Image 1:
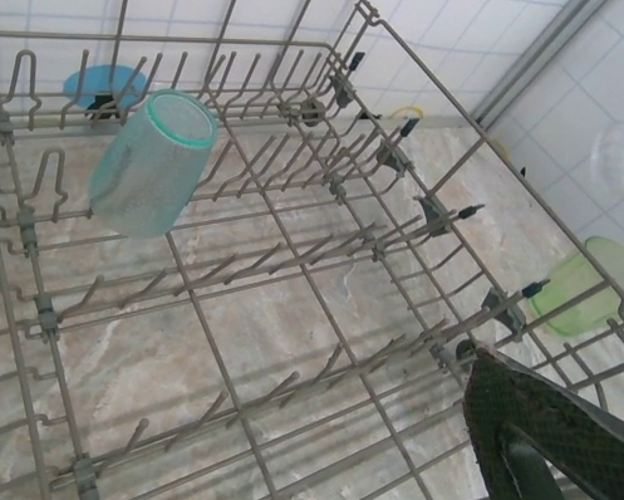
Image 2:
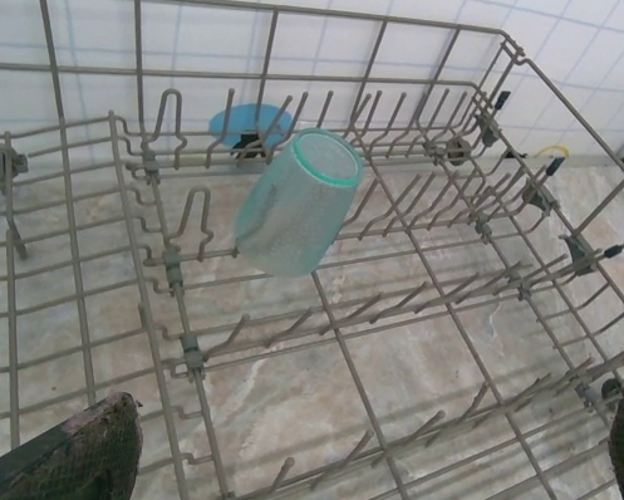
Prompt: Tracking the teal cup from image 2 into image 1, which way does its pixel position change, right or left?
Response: left

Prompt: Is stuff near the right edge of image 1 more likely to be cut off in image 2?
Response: yes

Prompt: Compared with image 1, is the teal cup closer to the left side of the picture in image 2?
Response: no

